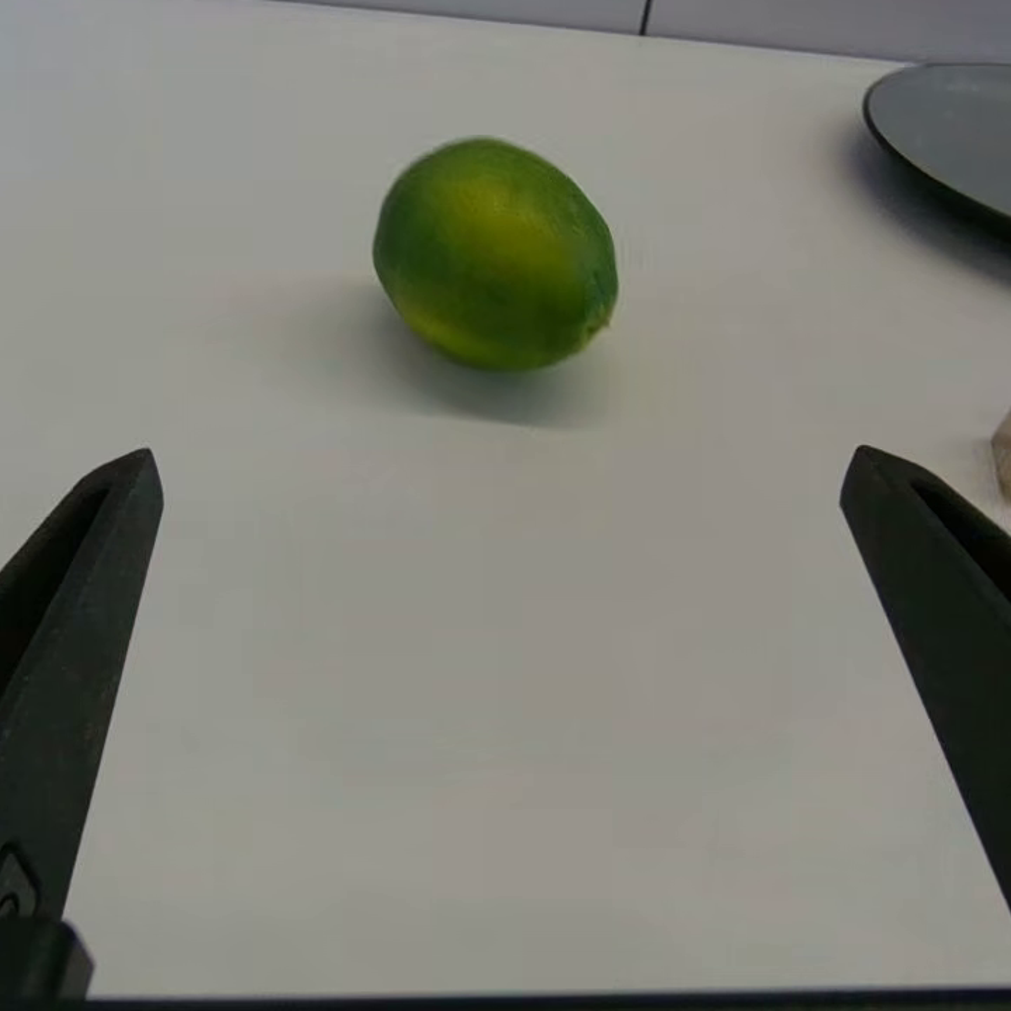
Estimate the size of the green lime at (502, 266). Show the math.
Actual size: about 7.6 cm
Opposite edges: (406, 169), (582, 346)
Apparent size = sqrt((582 - 406)^2 + (346 - 169)^2) = 250 px
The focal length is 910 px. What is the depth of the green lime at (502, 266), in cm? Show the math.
Distance = focal length * actual size / apparent size = 910 * 7.6 / 250 = 27.7 cm
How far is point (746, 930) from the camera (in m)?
0.18
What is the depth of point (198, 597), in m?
0.23
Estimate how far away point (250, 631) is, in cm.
22.6
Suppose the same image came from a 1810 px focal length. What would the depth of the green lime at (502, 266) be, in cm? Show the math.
Distance = focal length * actual size / apparent size = 1810 * 7.6 / 250 = 55.0 cm
